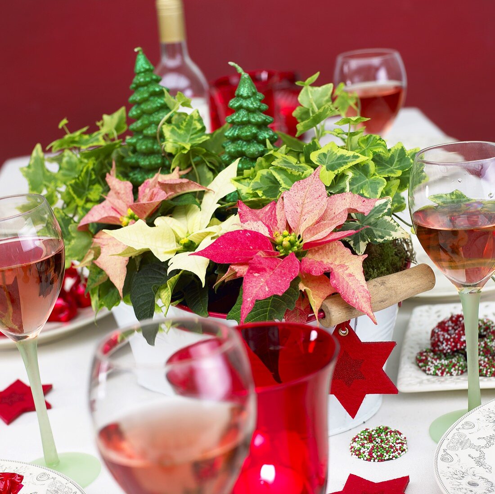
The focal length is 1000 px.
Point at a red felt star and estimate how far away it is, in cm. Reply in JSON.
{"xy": [360, 369], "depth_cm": 77.3}
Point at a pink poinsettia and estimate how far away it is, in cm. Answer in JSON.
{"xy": [296, 250], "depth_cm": 74.5}
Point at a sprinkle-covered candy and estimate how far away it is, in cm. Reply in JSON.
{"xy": [379, 444], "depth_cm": 76.9}
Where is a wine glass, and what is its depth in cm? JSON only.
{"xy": [374, 84], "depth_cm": 130.6}
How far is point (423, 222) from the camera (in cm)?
74.9
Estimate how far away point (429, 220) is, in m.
0.746
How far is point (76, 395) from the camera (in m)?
0.878
